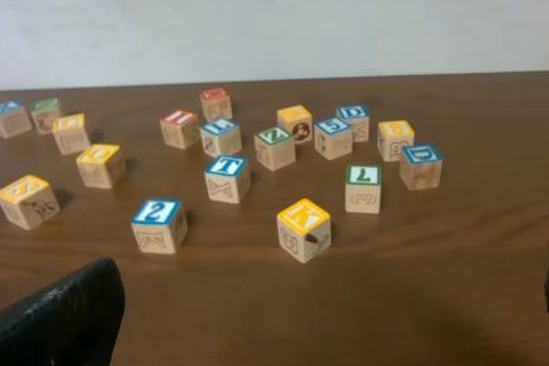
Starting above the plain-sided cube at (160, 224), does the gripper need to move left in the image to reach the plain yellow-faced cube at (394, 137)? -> No
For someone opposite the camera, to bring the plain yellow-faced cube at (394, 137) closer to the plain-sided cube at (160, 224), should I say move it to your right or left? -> Right
